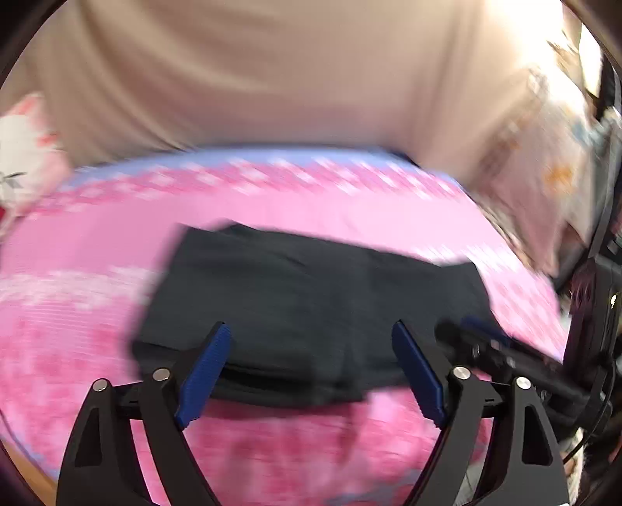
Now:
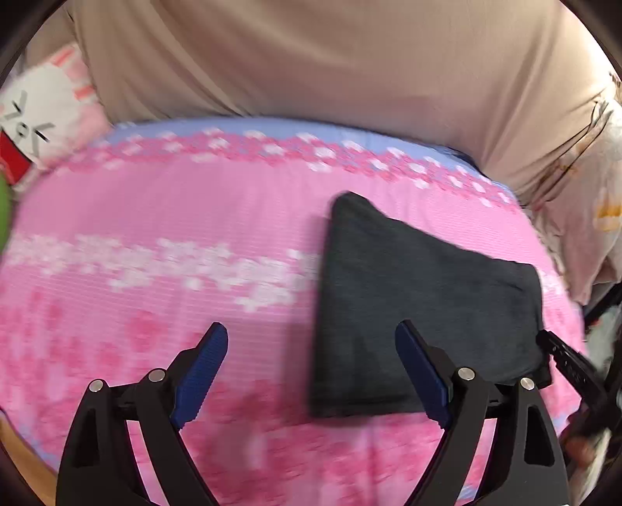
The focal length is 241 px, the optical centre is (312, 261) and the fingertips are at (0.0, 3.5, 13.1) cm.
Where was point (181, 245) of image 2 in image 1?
[134, 271]
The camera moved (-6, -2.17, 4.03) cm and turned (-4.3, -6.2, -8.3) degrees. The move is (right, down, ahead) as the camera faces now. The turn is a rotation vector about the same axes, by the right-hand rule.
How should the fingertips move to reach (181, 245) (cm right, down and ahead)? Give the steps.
Match in image 1: (134, 271)
Lens distortion: too large to triangulate
Depth ≈ 23.1 cm
Right of the camera ≈ -14.0 cm
Down from the camera ≈ -1.7 cm
From the fingertips = (right, down, depth) - fingertips = (-14.0, -1.7, 23.1) - (0.0, 3.5, 13.1) = (-14.0, -5.2, 10.0) cm
Between the fingers? no
